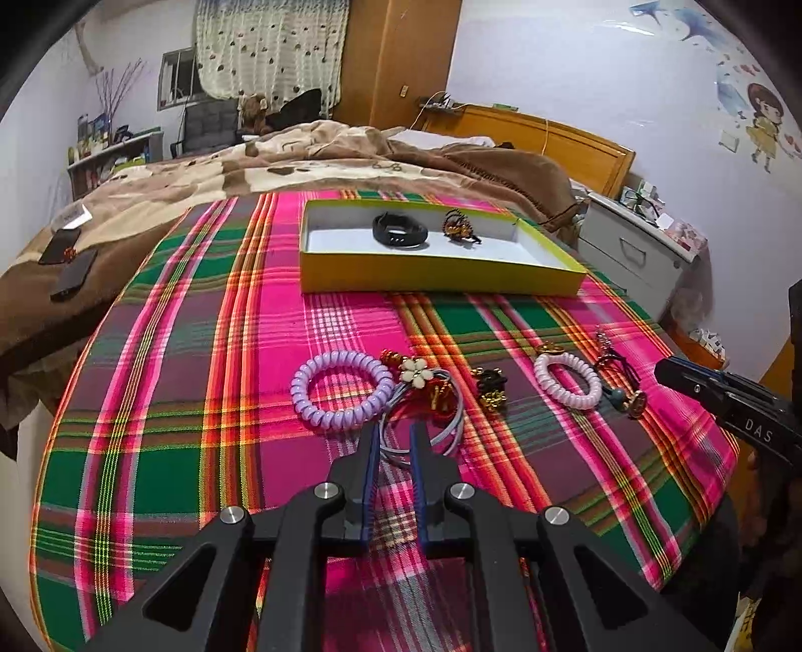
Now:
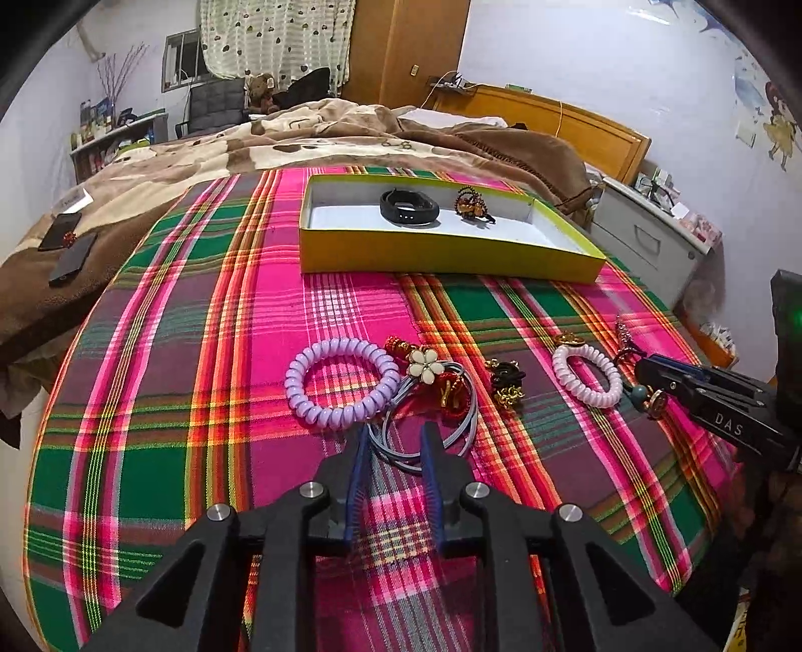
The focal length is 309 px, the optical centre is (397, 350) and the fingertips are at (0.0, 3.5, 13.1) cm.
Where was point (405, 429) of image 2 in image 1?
[400, 429]
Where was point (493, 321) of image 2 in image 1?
[479, 334]
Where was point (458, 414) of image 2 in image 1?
[447, 416]
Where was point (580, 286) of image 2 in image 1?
[562, 299]
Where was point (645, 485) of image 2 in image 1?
[627, 478]
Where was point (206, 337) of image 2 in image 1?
[216, 350]
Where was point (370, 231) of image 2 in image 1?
[363, 254]
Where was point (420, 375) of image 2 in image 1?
[412, 381]
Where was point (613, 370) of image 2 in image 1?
[593, 375]
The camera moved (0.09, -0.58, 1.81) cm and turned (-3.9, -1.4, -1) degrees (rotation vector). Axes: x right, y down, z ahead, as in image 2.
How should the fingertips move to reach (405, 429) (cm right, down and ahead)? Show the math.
In image 1: (400, 429)
Lens distortion: small
With the camera's turn undone = (400, 429) rotated by (3.9, 1.4, 1) degrees = (406, 407)
Parallax in y = 407 − 429 = -22 px
Pixels from centre = 407 − 350 = 57 px
Depth = (focal length × move down − pixels from centre × move ahead) ÷ parallax = (309 × (-0.58) − 57 × 1.81) ÷ (-22) = (-179.22 − 103.17) ÷ (-22) = -282.39 ÷ (-22) = 12.8 cm
Right of the camera = (x − centre x) × depth ÷ focal length = (405 − 397) × 12.8 ÷ 309 = 0.3 cm
Down from the camera = (y − centre y) × depth ÷ focal length = (429 − 350) × 12.8 ÷ 309 = 3.3 cm
From the fingertips = (right, down, depth) − fingertips = (0.3, 3.3, 12.8) − (0.0, 3.5, 13.1) = (0.3, -0.2, -0.3) cm
Would the fingertips close on that exact spot? yes
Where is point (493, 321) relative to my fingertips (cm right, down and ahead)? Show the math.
In image 1: (479, 334)
Lens distortion: small
With the camera's turn undone = (479, 334) rotated by (3.9, 1.4, 1) degrees = (488, 314)
Parallax in y = 314 − 321 = -7 px, too small to triangulate
Depth ≈ 19.9 cm
Right of the camera ≈ 6.5 cm
Down from the camera ≈ -2.0 cm
From the fingertips = (right, down, depth) − fingertips = (6.5, -2.0, 19.9) − (0.0, 3.5, 13.1) = (6.5, -5.5, 6.8) cm
Would the fingertips close on that exact spot? no
